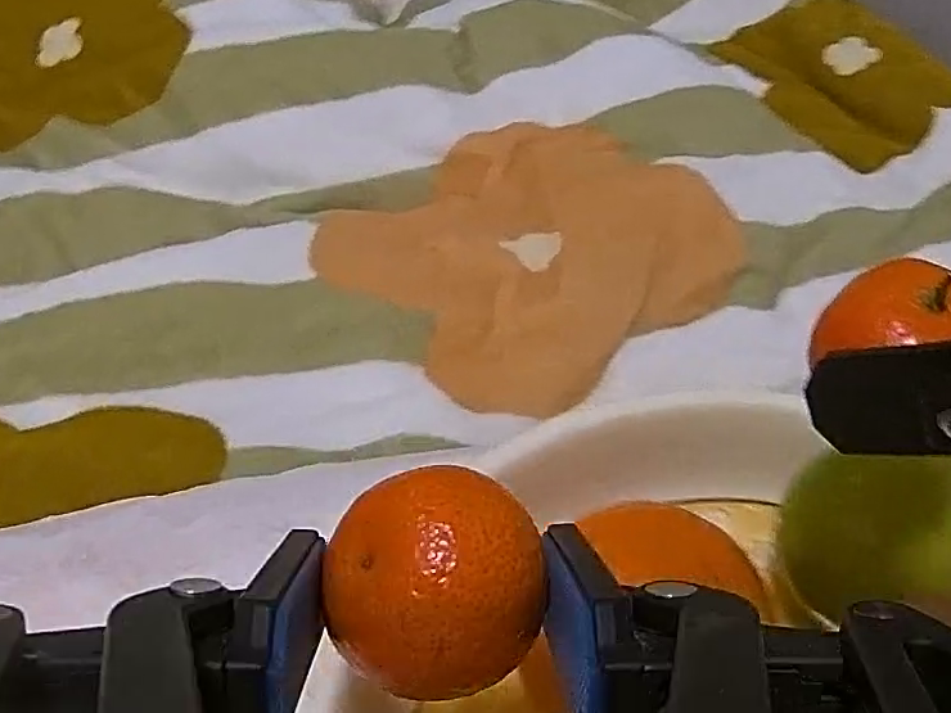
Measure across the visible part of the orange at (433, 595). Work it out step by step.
Physical size ≈ 3.4 cm
Opposite edges: (425, 467), (441, 699)
Size in pixels = √((441 − 425)² + (699 − 467)²) = 233 px
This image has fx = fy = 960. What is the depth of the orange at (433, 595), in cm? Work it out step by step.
Distance from the camera = focal length × physical size ÷ size in pixels = 960 × 3.4 ÷ 233 = 14.0 cm
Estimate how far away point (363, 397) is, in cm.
54.3
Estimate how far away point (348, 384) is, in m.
0.548
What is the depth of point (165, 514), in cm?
29.4
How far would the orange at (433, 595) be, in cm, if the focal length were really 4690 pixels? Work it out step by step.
Distance from the camera = focal length × physical size ÷ size in pixels = 4690 × 3.4 ÷ 233 = 68.4 cm
